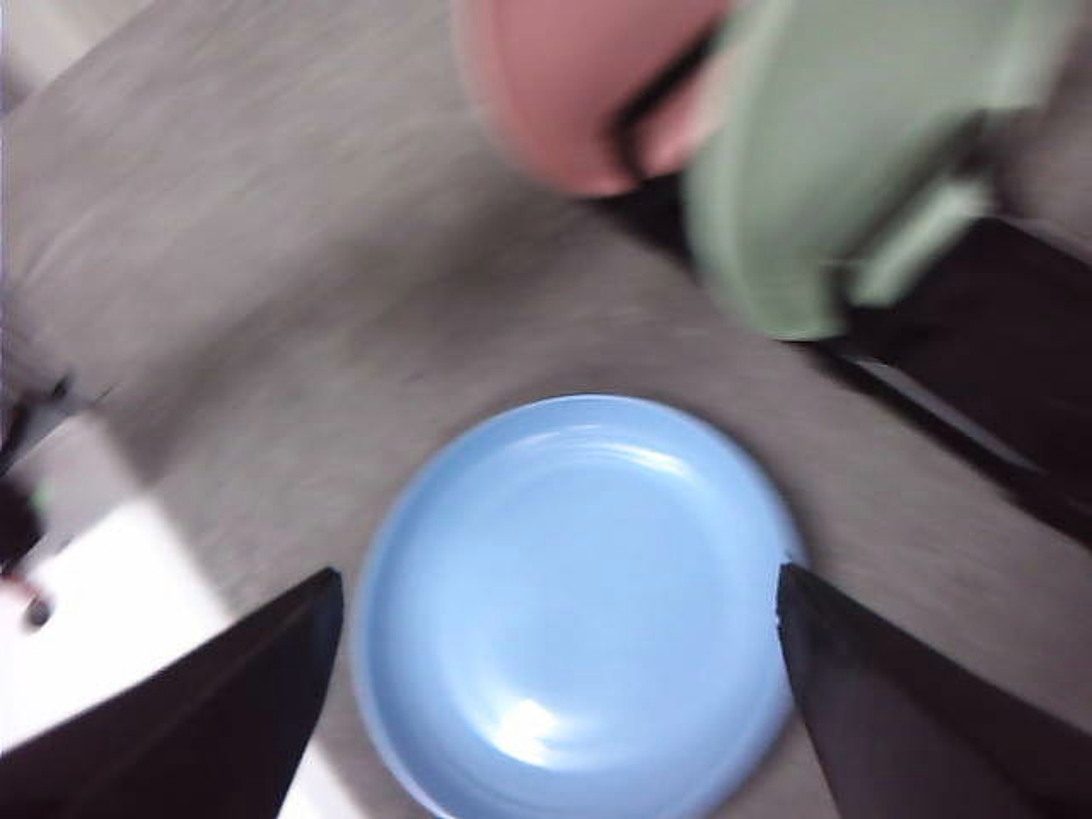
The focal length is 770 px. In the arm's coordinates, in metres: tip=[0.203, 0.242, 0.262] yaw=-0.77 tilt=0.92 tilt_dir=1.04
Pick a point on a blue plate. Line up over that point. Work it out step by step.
Blue plate: pixel (579, 601)
Where the gripper would land: (721, 745)
Offset right in the image ~ -0.058 m
Offset up in the image ~ 0.062 m
Image right, in the arm's axes = (cos(yaw), sin(yaw)) = (cos(-0.77), sin(-0.77)) = (0.718, -0.696)
Image up, in the arm's axes = (-sin(yaw), cos(yaw)) = (0.696, 0.718)
Move = offset right * image right + offset up * image up = -0.058 * (0.718, -0.696) + 0.062 * (0.696, 0.718) = (0.002, 0.085) m
New position = tip + move = (0.203, 0.242) + (0.002, 0.085) = (0.205, 0.327) m
Distance to move = sqrt(0.002**2 + 0.085**2) = 0.085 m
Lined up before the move (within 0.02 m)? 0.085 >= 0.02, so no
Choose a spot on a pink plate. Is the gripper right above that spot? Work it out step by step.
Pink plate: pixel (572, 87)
Where the gripper would land: (721, 745)
Offset right in the image ~ -0.040 m
Offset up in the image ~ 0.308 m
Image right, in the arm's axes = (cos(yaw), sin(yaw)) = (cos(-0.77), sin(-0.77)) = (0.718, -0.696)
Image up, in the arm's axes = (-sin(yaw), cos(yaw)) = (0.696, 0.718)
Move = offset right * image right + offset up * image up = -0.040 * (0.718, -0.696) + 0.308 * (0.696, 0.718) = (0.186, 0.249) m
New position = tip + move = (0.203, 0.242) + (0.186, 0.249) = (0.389, 0.491) m
Distance to move = sqrt(0.186**2 + 0.249**2) = 0.311 m
Lined up (within 0.02 m)? 0.311 >= 0.02, so no
